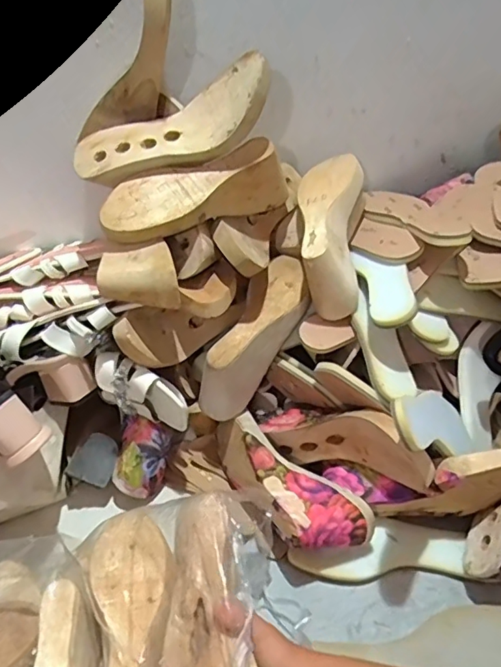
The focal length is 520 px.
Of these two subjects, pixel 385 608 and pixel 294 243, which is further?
pixel 294 243

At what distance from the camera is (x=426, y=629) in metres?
0.52

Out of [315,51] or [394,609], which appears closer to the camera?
[394,609]

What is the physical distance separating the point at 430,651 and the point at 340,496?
0.531ft

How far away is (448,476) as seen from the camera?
54.9 centimetres

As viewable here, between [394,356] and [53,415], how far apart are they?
0.42 meters

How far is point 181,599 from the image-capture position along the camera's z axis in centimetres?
44.5

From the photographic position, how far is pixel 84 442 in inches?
25.85

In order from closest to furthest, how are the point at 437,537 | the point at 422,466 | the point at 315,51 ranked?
the point at 422,466, the point at 437,537, the point at 315,51

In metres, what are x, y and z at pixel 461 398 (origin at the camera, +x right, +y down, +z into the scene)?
(0.265, 0.082, 0.658)

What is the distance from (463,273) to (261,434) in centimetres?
31.3

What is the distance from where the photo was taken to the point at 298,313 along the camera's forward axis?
0.65 metres

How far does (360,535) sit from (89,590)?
0.920ft

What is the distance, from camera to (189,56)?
2.098 feet

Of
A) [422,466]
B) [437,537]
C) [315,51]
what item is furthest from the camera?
[315,51]

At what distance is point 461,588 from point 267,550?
21.2 cm

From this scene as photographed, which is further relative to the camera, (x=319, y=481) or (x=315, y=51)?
(x=315, y=51)

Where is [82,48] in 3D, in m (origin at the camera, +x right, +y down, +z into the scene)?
(-0.195, -0.332, 0.609)

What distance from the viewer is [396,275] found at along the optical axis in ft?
2.04

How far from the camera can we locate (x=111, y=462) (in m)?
0.66

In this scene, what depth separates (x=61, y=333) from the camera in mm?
589

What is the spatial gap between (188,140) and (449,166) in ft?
1.47

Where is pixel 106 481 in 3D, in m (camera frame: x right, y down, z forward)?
(-0.178, 0.183, 0.649)
